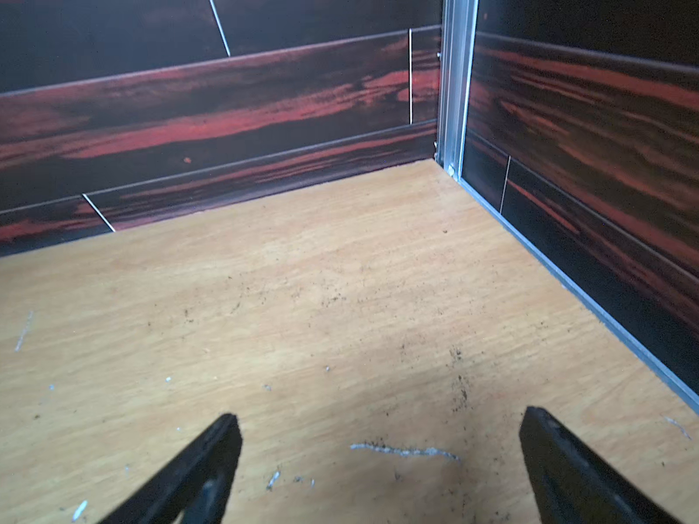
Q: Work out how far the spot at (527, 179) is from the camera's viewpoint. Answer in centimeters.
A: 33.9 centimeters
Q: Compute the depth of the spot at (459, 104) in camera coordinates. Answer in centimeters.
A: 42.0 centimeters
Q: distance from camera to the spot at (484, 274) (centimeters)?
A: 26.7 centimeters
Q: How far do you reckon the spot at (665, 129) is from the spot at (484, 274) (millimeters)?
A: 161 millimeters
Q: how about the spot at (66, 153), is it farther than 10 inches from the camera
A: yes
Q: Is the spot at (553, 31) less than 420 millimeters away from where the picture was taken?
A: yes
